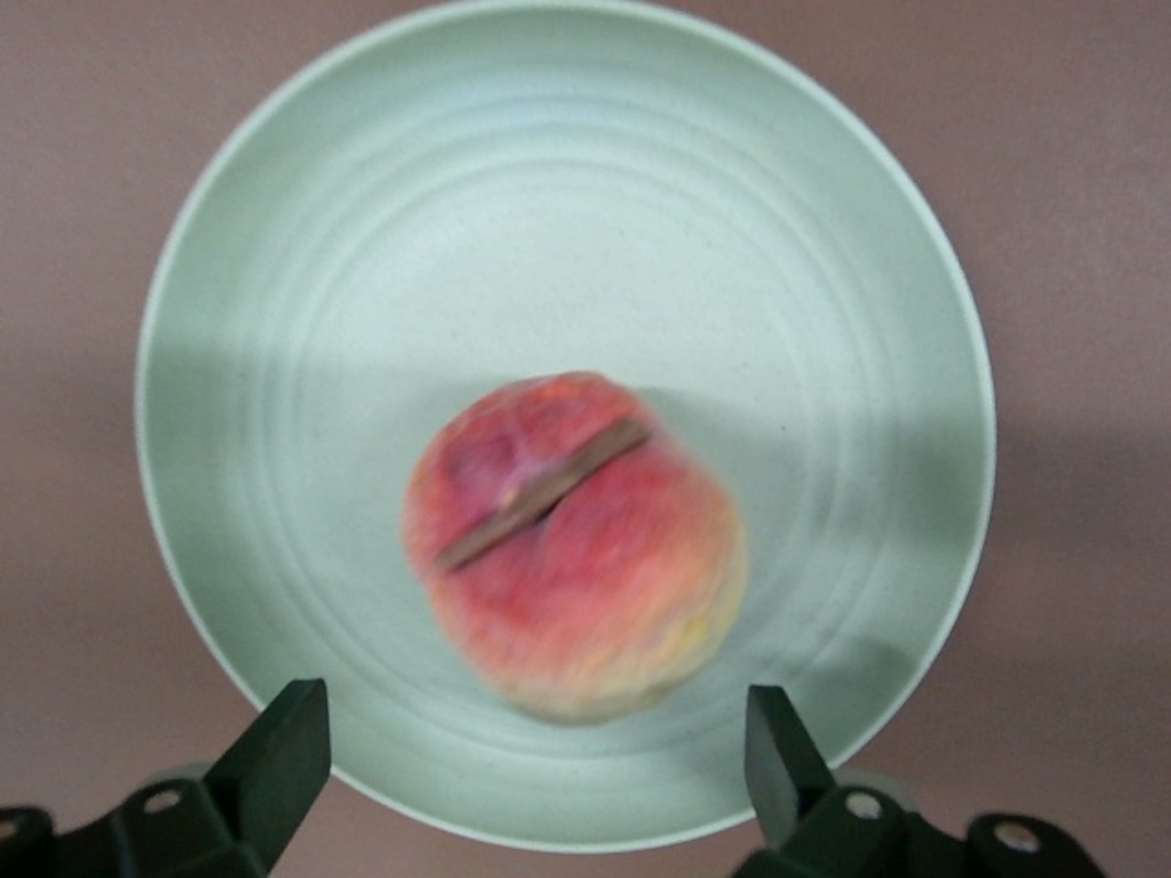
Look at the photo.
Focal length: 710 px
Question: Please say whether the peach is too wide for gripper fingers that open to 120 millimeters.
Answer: No.

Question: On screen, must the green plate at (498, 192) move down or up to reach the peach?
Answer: Down.

